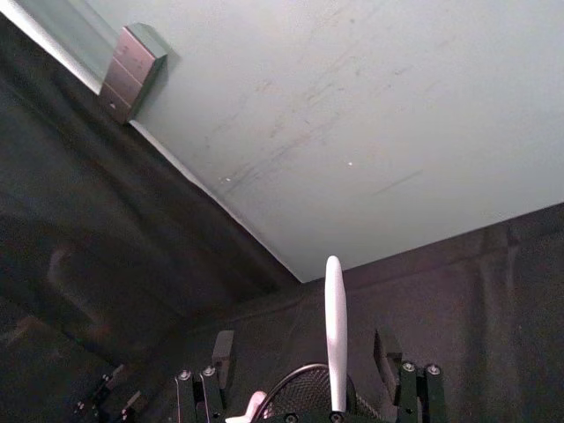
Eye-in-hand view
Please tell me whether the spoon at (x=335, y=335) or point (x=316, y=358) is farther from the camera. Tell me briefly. I think point (x=316, y=358).
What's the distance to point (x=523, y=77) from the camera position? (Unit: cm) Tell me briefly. 52.5 centimetres, roughly.
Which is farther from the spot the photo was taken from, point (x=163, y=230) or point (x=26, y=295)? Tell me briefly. point (x=163, y=230)
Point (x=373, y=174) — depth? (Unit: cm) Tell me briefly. Roughly 74.3 centimetres from the viewpoint.
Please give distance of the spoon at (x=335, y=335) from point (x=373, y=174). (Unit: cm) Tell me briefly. Around 61.4 centimetres.
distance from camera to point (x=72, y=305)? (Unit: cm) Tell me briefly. About 85.1 centimetres from the camera.
